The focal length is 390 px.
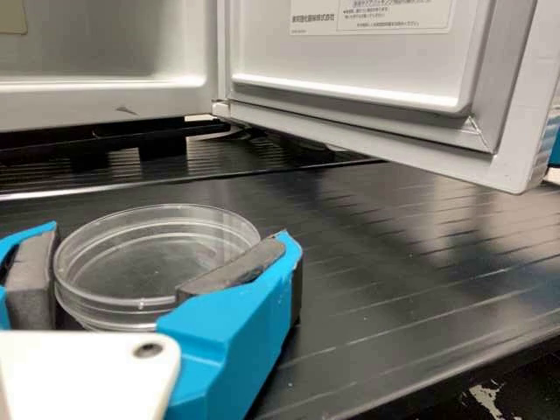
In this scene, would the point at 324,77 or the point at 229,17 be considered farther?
the point at 229,17

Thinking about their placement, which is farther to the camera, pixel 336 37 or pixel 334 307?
pixel 336 37

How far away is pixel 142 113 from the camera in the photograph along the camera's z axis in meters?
0.405

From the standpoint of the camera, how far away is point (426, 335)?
0.544 ft

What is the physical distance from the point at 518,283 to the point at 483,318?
45 mm

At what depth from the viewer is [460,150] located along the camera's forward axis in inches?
9.33

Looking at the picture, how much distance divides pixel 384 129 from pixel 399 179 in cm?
10.1

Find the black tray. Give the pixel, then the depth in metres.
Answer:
(420, 263), 0.222 metres

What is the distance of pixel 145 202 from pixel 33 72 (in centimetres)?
39.8

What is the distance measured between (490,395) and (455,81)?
276 millimetres

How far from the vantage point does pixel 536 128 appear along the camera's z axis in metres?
0.202

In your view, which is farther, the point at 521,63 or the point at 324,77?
the point at 324,77

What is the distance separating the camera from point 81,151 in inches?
14.10

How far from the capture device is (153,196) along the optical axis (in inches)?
12.15

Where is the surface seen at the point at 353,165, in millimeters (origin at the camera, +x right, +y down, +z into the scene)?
(79, -42, 407)

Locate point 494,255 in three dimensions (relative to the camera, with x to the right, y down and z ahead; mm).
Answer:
(129, 29, 234)

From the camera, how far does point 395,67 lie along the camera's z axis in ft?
0.852

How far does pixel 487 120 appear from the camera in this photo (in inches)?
8.60
